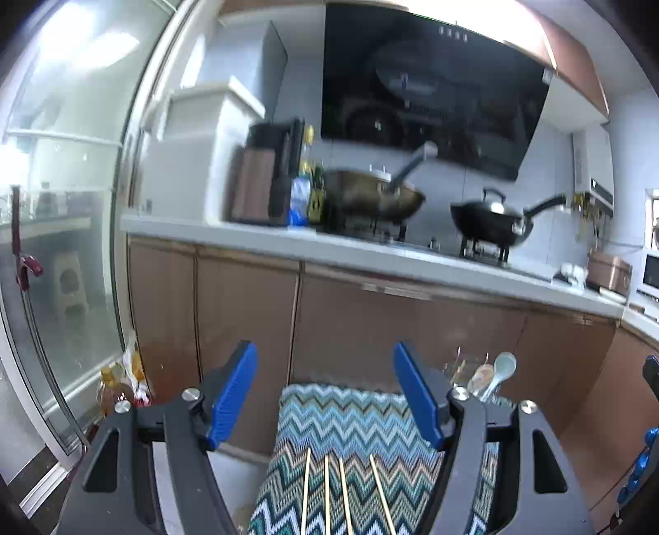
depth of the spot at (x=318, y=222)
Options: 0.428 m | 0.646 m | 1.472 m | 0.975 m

0.975 m

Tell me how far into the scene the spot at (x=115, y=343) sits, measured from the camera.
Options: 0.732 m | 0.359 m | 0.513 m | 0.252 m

0.732 m

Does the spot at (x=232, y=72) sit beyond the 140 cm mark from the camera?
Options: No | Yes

No

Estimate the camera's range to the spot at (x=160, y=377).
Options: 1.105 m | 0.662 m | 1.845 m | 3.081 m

0.662 m

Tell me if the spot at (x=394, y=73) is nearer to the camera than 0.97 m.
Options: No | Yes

Yes

